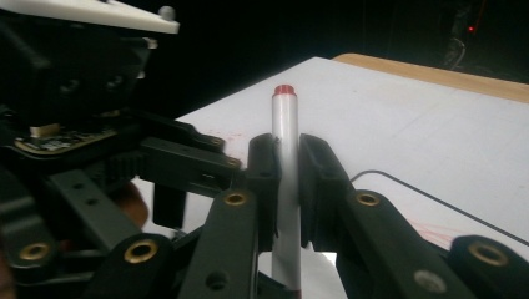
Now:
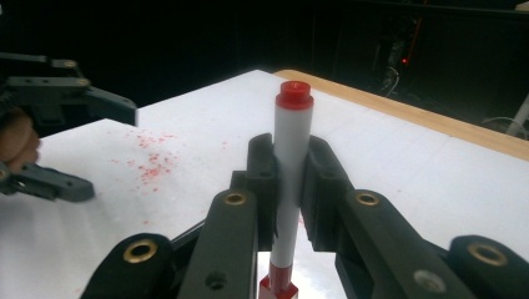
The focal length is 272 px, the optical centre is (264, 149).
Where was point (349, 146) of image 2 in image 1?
[441, 134]
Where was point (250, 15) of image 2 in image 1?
[294, 1]
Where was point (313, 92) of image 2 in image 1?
[383, 76]
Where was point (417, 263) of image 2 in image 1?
on the gripper
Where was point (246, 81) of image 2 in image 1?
[305, 70]
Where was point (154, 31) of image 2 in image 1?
[202, 30]
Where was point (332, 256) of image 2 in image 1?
hidden
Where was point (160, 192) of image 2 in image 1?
hidden
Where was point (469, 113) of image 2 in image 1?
out of view
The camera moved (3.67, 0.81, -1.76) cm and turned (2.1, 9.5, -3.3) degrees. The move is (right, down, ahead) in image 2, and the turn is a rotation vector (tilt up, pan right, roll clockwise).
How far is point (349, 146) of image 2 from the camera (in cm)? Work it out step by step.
Match in image 1: (441, 134)
Lens distortion: small
With the camera's turn undone = (441, 134) rotated by (-2.1, -9.5, 3.3) degrees = (383, 153)
Disparity in x = 383 - 349 = 34 px
Pixels from centre = 383 - 264 = 119 px
Depth = (focal length · move right - pixels from centre · move ahead) / disparity = (272 · 3.67 - 119 · (-1.76)) / 34 = (998.24 - (-209.44)) / 34 = 1207.68 / 34 = 35.5 cm
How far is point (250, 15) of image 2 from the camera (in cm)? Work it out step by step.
Match in image 1: (294, 1)
Lens distortion: small
With the camera's turn undone = (294, 1) rotated by (-2.1, -9.5, 3.3) degrees = (257, 15)
Disparity in x = 257 - 250 = 7 px, too small to triangulate
Depth by eye ≈ 131.5 cm
